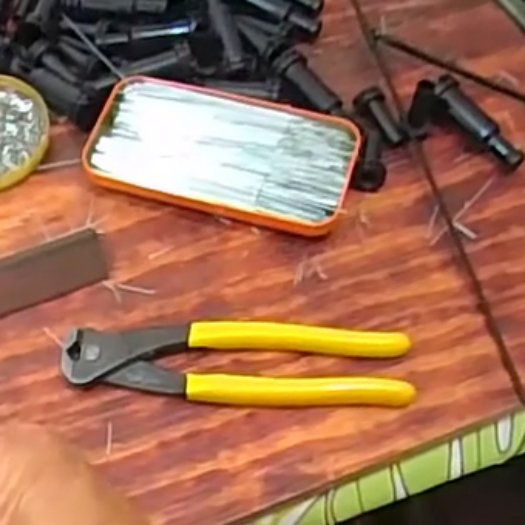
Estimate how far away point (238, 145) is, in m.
0.493
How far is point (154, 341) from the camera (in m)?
0.432
